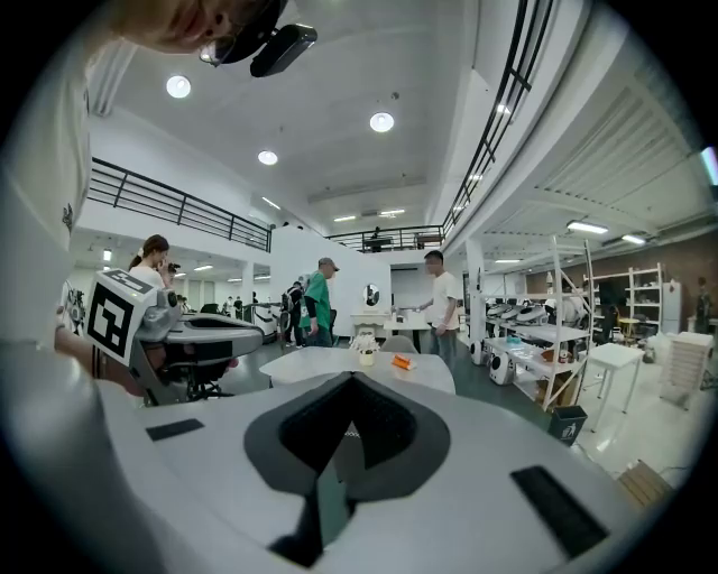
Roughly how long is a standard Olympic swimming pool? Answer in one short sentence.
An Olympic swimming pool is 50 metres long.
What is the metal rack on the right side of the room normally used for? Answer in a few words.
Storing and holding items
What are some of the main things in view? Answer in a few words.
People, tables, shelves, railings, ceiling lights
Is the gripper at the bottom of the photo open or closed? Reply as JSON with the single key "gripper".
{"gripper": "closed"}
point (389, 302) further than 7.7 feet from cam
(Y/N)
Y
What's the distance from my viewpoint to point (277, 348)? Tell me briefly.
Depth: 12.4 feet.
